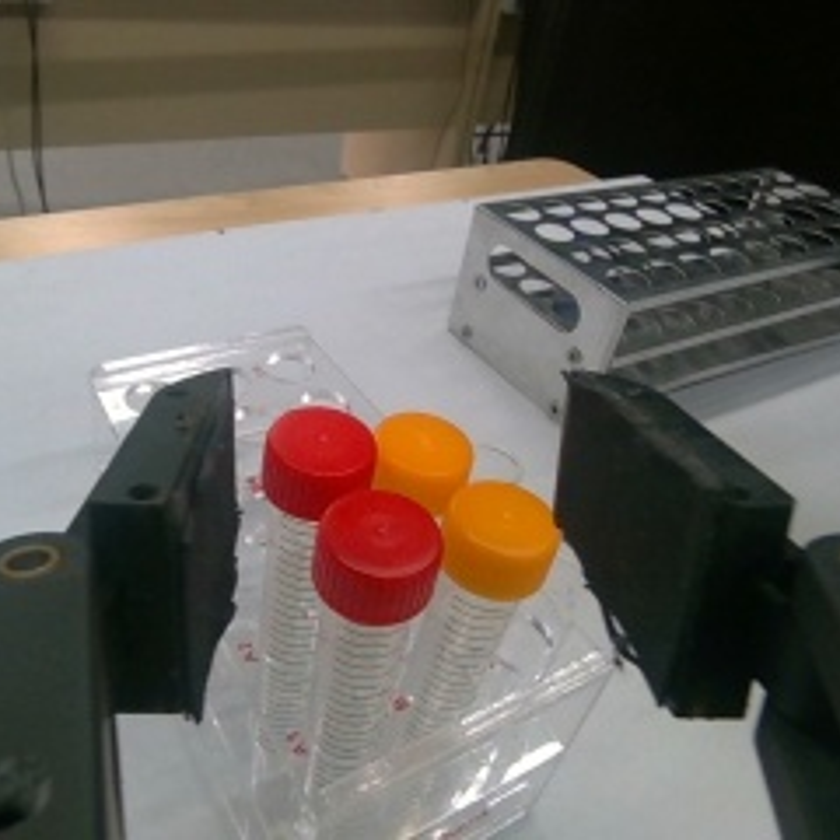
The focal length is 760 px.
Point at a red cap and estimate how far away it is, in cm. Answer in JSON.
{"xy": [376, 565], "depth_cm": 11.8}
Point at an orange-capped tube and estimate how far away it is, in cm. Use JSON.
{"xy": [421, 467], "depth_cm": 14.6}
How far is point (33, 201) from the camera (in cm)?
159.8
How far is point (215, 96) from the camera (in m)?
1.601
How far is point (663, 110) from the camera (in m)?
1.309
